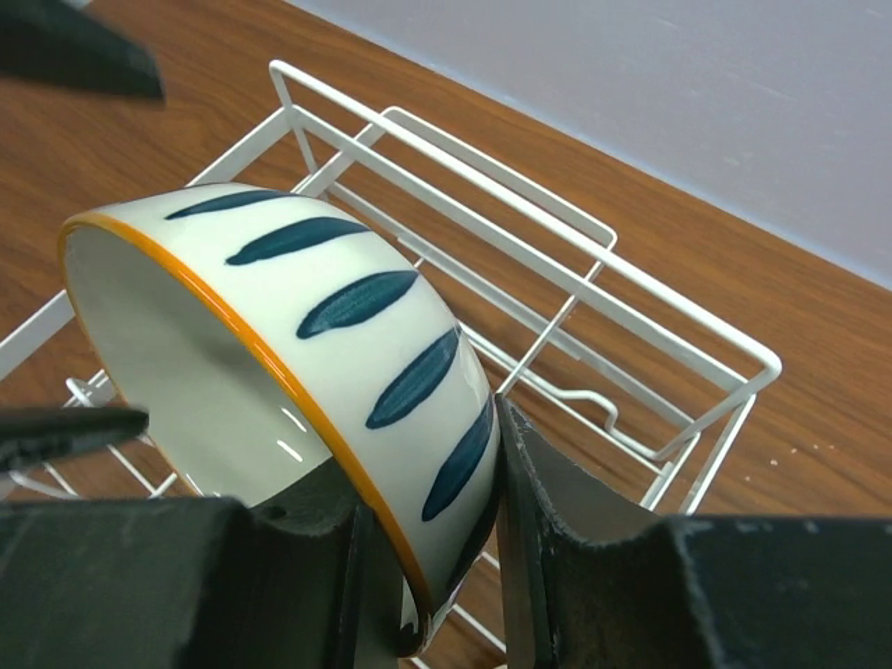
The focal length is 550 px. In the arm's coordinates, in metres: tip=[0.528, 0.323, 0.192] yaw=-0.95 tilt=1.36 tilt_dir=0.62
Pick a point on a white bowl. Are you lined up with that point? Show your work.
White bowl: at (280, 342)
Going straight down, the gripper lands at: (452, 409)
Offset right in the picture ≈ -0.021 m
Offset up in the picture ≈ -0.018 m (as if seen from straight overhead; perspective puts the point's pixel above the landing spot)
Picture right, in the arm's axes = (cos(yaw), sin(yaw)) = (cos(-0.95), sin(-0.95)) = (0.582, -0.813)
Picture up, in the arm's axes = (-sin(yaw), cos(yaw)) = (0.813, 0.582)
Move = offset right × picture right + offset up × picture up = -0.021 × (0.582, -0.813) + (-0.018) × (0.813, 0.582) = (-0.027, 0.007) m
Goal = tip + move = (0.528, 0.323) + (-0.027, 0.007) = (0.501, 0.330) m
Length of the move = √((-0.027)² + 0.007²) = 0.028 m
Lined up (within 0.02 m)? 0.028 ≥ 0.02, so no
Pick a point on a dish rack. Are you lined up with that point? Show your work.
Dish rack: at (540, 215)
Going straight down, the gripper lands at: (452, 409)
Offset right in the picture ≈ 0.031 m
Offset up in the picture ≈ 0.085 m
Picture right, in the arm's axes = (cos(yaw), sin(yaw)) = (cos(-0.95), sin(-0.95)) = (0.582, -0.813)
Picture up, in the arm's axes = (-sin(yaw), cos(yaw)) = (0.813, 0.582)
Move = offset right × picture right + offset up × picture up = 0.031 × (0.582, -0.813) + 0.085 × (0.813, 0.582) = (0.087, 0.024) m
Goal = tip + move = (0.528, 0.323) + (0.087, 0.024) = (0.615, 0.347) m
Length of the move = √(0.087² + 0.024²) = 0.090 m
Lined up (within 0.02 m)? 0.090 ≥ 0.02, so no
